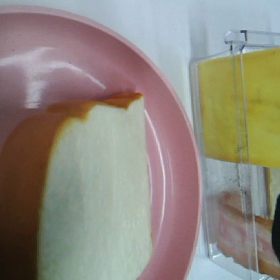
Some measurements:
So how far away from us is the spot at pixel (116, 46) in this picture? No need to be exact. Reply in plain English.
It's 19 centimetres away.

When you look at this photo, can you tell me which of the two, the spot at pixel (151, 24) or the spot at pixel (20, 247), is positioned farther away from the camera that took it? Reply in plain English.
The spot at pixel (151, 24) is deeper.

What's the distance to the spot at pixel (182, 84) from the camera position? No need to be exact. Reply in plain English.
It's about 27 centimetres away.

Distance of the spot at pixel (6, 243) from the lens? No need to be exact. Reply in plain English.
9 centimetres or so.

Along the viewing direction, how far away is the spot at pixel (131, 93)? No need to be exact. Reply in plain English.
The spot at pixel (131, 93) sits about 21 centimetres away.

Camera distance of the spot at pixel (190, 12)? No need to be exact. Reply in plain English.
That's 27 centimetres.

